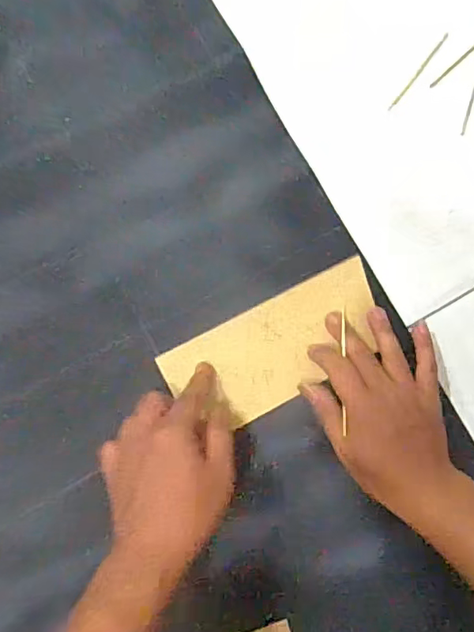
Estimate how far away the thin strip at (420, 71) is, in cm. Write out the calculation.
Edge pixels: (448, 34), (388, 110)
Real size ≈ 9.4 cm
Size in pixels = sqrt((448 - 388)^2 + (110 - 34)^2) = 97 px
Focal length ≈ 540 px
Depth = focal length * real size / size in pixels = 540 * 9.4 / 97 = 52.3 cm
